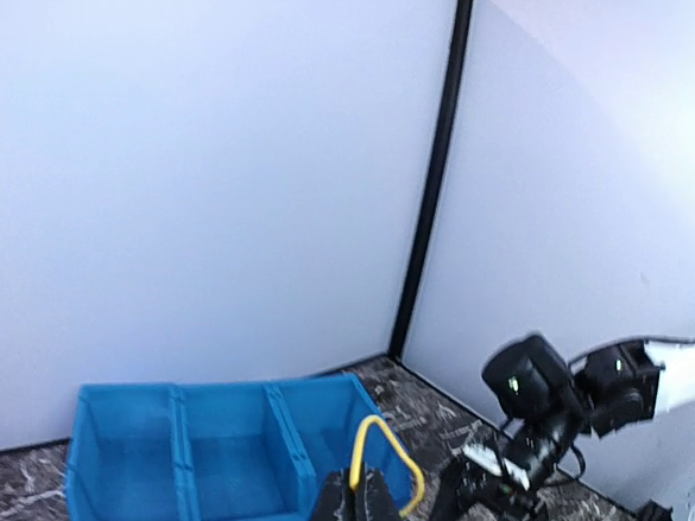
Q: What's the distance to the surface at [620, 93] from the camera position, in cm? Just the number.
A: 57.6
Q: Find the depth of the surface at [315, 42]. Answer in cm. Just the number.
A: 61.6
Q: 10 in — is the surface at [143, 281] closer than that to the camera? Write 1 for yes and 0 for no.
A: 0
